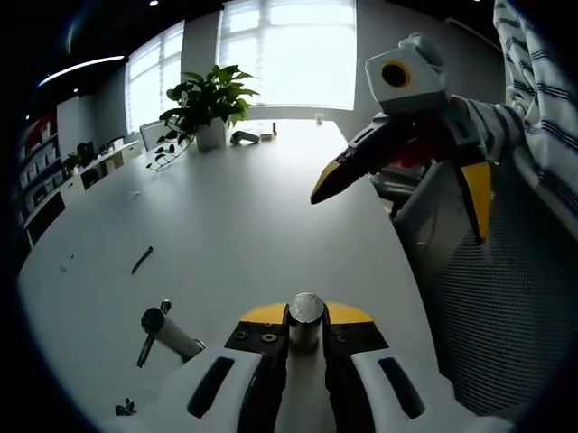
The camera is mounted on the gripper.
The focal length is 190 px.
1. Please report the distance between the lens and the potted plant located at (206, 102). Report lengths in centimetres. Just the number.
55
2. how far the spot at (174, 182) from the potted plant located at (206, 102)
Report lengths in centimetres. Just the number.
38
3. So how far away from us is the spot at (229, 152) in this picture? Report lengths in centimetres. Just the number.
61
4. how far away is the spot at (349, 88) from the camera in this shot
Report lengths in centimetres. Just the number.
180
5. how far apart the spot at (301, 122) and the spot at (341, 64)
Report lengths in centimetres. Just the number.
114
